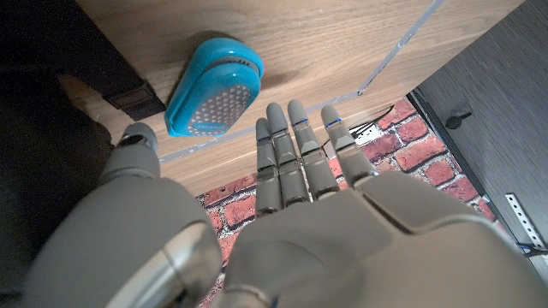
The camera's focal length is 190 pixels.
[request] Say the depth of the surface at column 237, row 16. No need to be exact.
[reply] 5 inches
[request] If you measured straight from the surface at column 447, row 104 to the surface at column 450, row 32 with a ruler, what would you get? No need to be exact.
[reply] 62 inches
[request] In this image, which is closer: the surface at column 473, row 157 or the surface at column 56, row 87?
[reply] the surface at column 56, row 87
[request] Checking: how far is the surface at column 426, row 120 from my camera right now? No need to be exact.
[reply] 61 inches
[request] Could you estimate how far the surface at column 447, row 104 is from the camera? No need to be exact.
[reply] 55 inches
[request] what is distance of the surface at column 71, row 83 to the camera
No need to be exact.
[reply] 4 inches
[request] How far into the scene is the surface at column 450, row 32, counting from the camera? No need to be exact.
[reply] 10 inches
